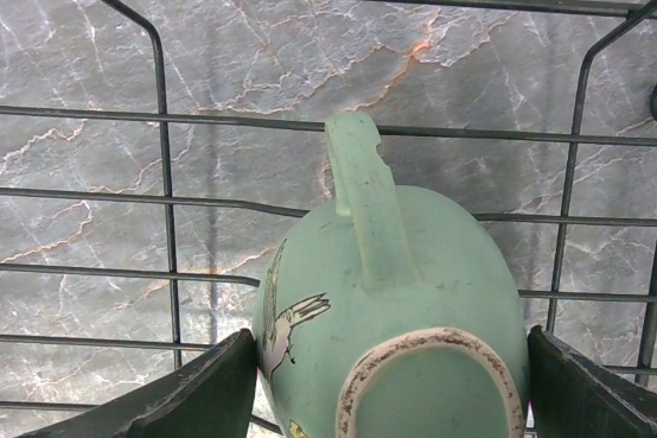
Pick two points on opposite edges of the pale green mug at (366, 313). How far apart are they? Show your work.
Actual size ≈ 7.1 cm
Edge pixels: (266, 273), (527, 379)
Apparent size = √((527 - 266)² + (379 - 273)²) = 282 px
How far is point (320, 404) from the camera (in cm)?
11.0
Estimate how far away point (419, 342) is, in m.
0.10
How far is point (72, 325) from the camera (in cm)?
20.2
